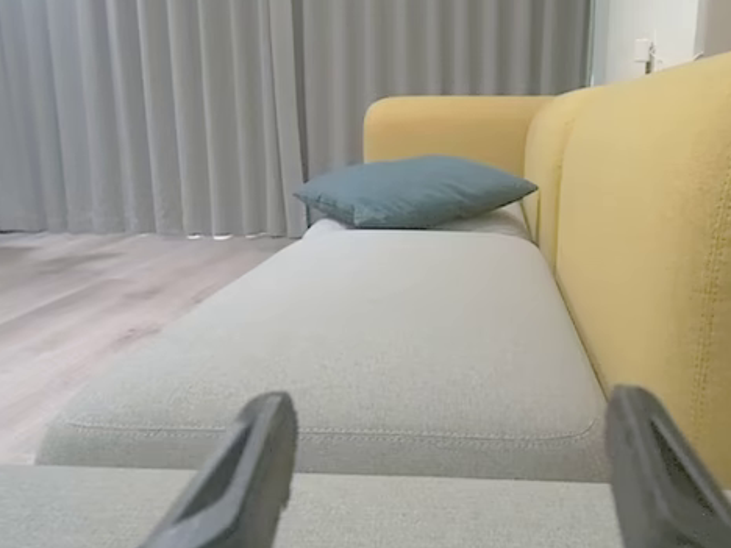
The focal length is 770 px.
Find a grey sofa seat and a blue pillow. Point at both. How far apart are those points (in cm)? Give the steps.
Grey sofa seat: at (386, 323), depth ≈ 90.9 cm
Blue pillow: at (428, 191), depth ≈ 179.8 cm
Gap in the image plane ≈ 34.6 cm
Depth gap = 179.8 - 90.9 = 88.9 cm
Total distance = √(gap in the image plane² + depth gap²) = √(34.6² + 88.9²) = 95.4 cm
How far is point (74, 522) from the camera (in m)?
0.446
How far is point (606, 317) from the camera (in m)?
0.923
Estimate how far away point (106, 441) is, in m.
0.703
